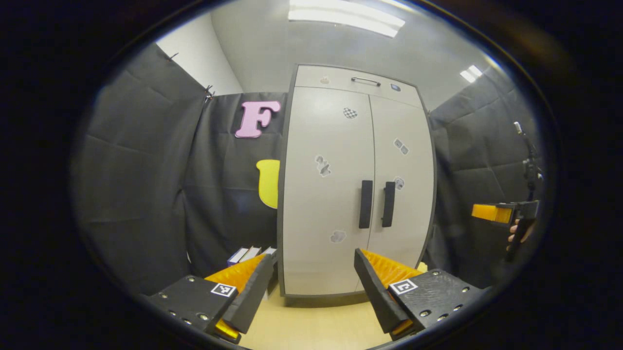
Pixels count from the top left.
1. how far the point at (285, 94) from the point at (196, 217)
Use millimeters. Just the number.
1175
2. how far the point at (201, 79) from the point at (206, 274)
Use millimeters. Just the number.
2104
3. how far the point at (406, 157) from the point at (331, 143)
Use millimeters. Just the number.
261
4. I need to know: is the point at (285, 94) nearer the camera than the point at (196, 217) is?
no
5. Camera-to-point at (201, 79) range, in millimeters? Just the number.
1053
